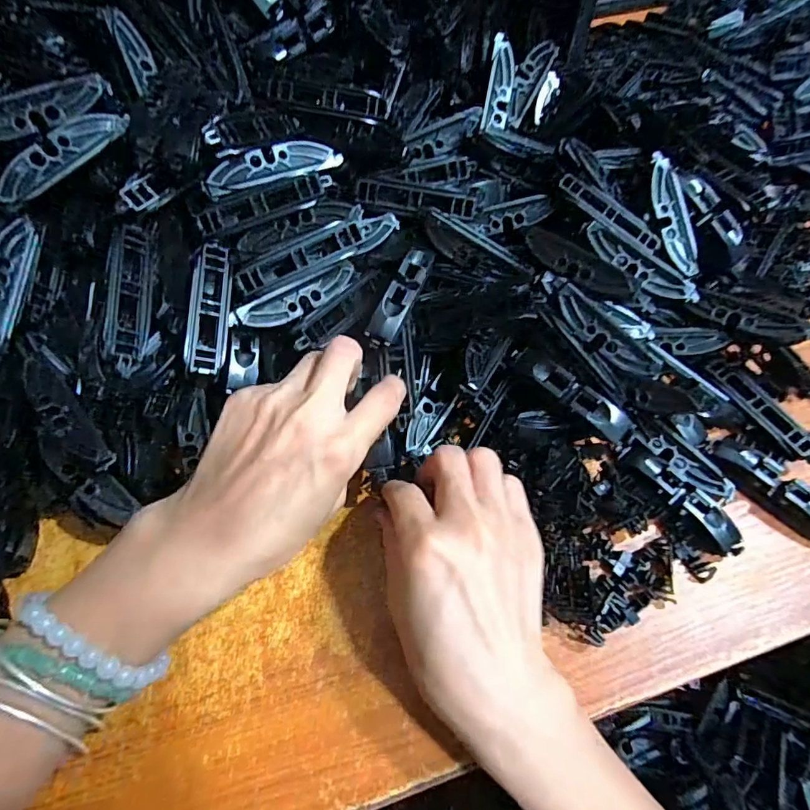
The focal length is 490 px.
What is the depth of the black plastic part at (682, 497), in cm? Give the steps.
Endpoints: (640, 449), (733, 554)
Physical size ≈ 8.1 cm
Size in the image = √((733 − 640)² + (554 − 449)²) = 140 px
Depth = focal length × physical size / size in the image = 490 × 8.1 / 140 = 28.4 cm
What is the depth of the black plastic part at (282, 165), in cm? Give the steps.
Endpoints: (205, 188), (341, 153)
Physical size ≈ 8.2 cm
Size in the image = √((341 − 205)² + (188 − 153)²) = 140 px
Depth = focal length × physical size / size in the image = 490 × 8.2 / 140 = 28.7 cm
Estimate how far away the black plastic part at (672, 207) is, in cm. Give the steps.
Endpoints: (655, 152), (689, 278)
Physical size ≈ 8.4 cm
Size in the image = √((689 − 655)² + (278 − 152)²) = 131 px
Depth = focal length × physical size / size in the image = 490 × 8.4 / 131 = 31.4 cm
